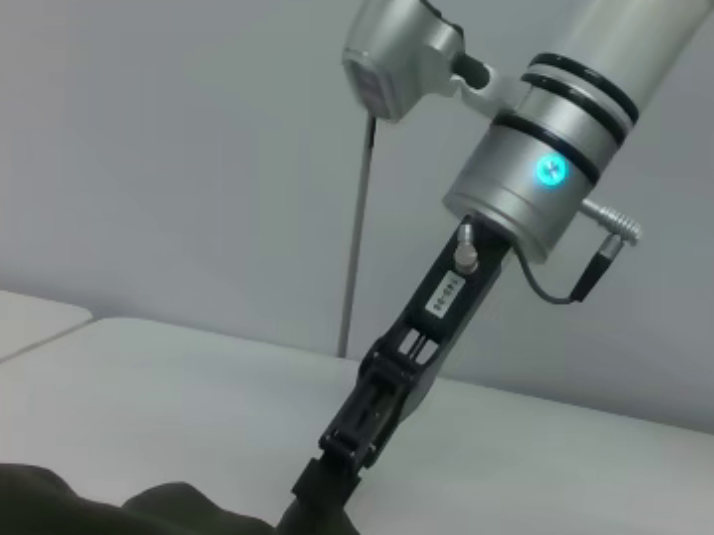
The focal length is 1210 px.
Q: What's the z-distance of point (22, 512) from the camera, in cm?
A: 52.2 cm
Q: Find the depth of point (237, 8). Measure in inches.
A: 32.4 in
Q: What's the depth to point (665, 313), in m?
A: 0.800 m
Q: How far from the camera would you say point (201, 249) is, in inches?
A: 34.1 in
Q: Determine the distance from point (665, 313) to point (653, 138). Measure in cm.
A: 11.4 cm
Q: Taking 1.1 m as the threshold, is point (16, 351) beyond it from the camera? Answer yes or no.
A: No
